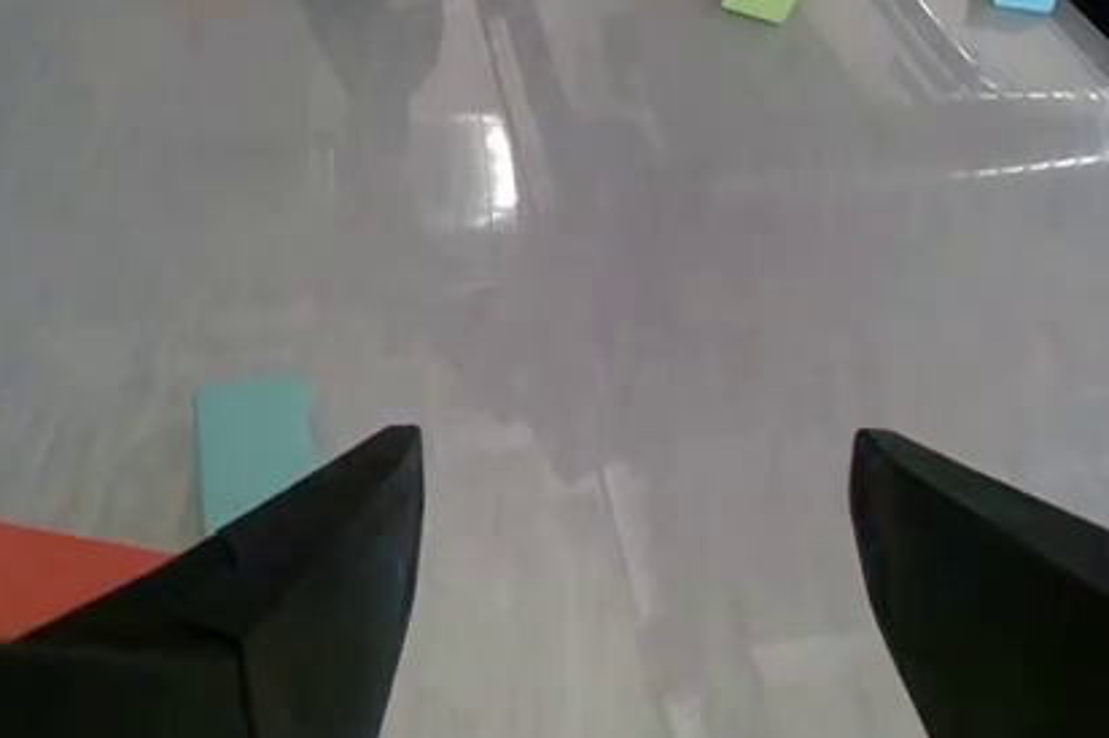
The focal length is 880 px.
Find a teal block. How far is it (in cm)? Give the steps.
Location: (259, 453)
Endpoints: (201, 458), (316, 446)
Span in the image = √((316 − 201)² + (458 − 446)²) = 116 px
Physical span ≈ 3.0 cm
Depth = focal length × physical span / span in the image = 880 × 3.0 / 116 = 22.8 cm
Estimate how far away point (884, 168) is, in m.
0.349
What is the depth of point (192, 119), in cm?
34.4
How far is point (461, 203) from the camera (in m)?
0.322
